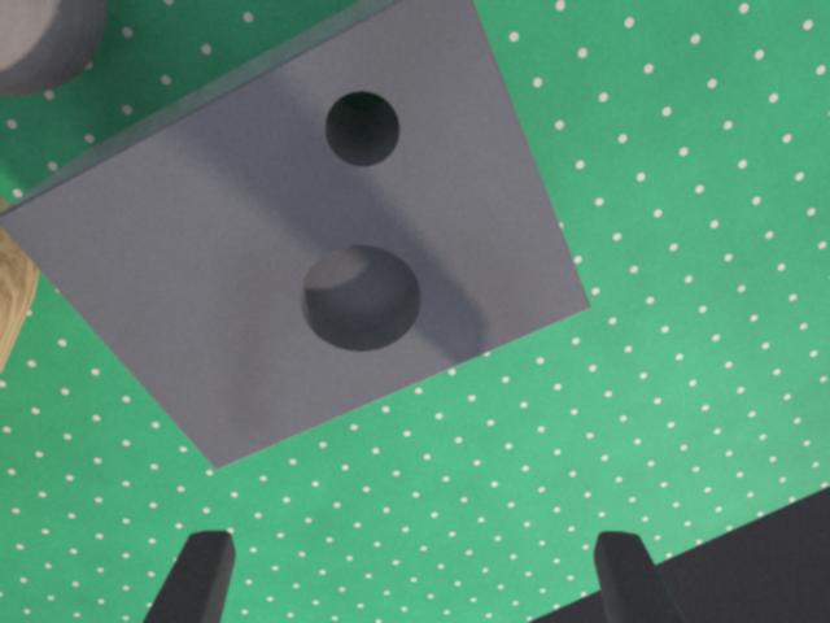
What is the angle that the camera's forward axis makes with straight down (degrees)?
30
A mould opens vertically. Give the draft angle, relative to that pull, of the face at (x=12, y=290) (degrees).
0
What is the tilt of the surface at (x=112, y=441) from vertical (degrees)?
90
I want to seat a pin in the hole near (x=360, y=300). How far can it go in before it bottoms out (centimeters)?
0.8
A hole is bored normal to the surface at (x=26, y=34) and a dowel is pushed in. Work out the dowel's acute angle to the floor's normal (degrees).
39
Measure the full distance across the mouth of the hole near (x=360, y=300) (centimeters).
2.2
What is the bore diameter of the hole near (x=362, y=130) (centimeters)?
1.2
